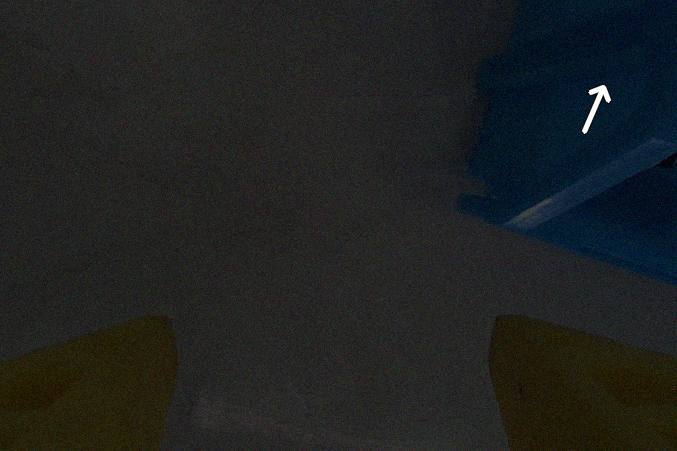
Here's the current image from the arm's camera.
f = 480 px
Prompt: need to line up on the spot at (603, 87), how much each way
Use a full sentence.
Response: To line the gripper up with the spot at (603, 87), it should move 8.7 centimetres right and 2.7 centimetres up.

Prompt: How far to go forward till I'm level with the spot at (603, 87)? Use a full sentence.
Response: Looking down the gripper's axis, the fingertips are behind the spot at (603, 87) by 7.8 centimetres.

